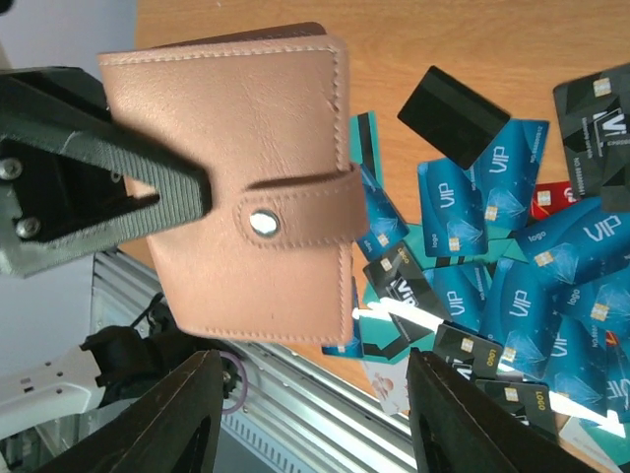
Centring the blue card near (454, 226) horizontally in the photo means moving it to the left.
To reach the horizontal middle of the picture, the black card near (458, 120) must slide left.
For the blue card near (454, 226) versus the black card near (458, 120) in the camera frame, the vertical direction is down.
